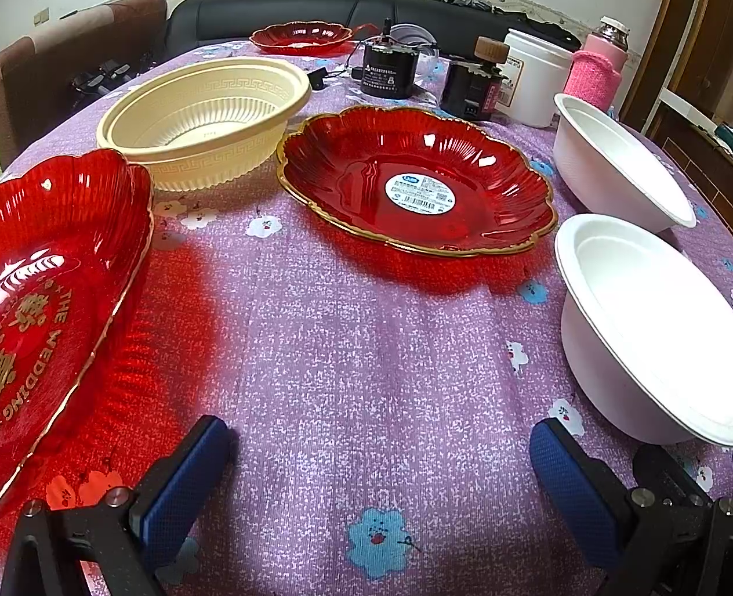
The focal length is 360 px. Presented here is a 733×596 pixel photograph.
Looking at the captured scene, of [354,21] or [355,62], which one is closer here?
[355,62]

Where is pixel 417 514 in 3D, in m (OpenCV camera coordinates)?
(0.016, 0.071, 0.102)

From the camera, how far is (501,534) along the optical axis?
0.319ft

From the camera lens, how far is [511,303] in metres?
0.169

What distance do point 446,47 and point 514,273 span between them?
1.388m

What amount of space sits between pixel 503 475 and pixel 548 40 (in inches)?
65.50

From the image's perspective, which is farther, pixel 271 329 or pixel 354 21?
pixel 354 21

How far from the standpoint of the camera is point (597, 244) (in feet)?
0.479

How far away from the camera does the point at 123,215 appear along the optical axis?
14.1 centimetres

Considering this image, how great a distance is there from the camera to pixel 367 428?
12.1 centimetres

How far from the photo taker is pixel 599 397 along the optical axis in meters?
0.113

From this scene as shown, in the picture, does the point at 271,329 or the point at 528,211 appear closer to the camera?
the point at 271,329

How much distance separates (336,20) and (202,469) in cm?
151.7

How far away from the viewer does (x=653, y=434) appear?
9.5 centimetres

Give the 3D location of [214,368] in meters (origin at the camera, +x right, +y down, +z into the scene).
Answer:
(-0.059, 0.027, 0.128)

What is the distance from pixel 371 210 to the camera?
19.8cm

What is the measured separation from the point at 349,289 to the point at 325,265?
0.018m

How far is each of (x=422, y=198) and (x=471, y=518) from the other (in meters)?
0.176

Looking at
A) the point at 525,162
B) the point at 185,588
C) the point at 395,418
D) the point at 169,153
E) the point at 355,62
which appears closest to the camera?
the point at 185,588

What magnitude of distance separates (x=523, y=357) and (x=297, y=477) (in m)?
0.109

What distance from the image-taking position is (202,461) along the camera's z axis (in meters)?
0.087

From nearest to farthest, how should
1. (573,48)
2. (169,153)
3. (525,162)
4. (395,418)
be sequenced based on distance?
(395,418) < (169,153) < (525,162) < (573,48)

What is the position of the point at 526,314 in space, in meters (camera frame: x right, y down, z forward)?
(0.080, 0.008, 0.165)
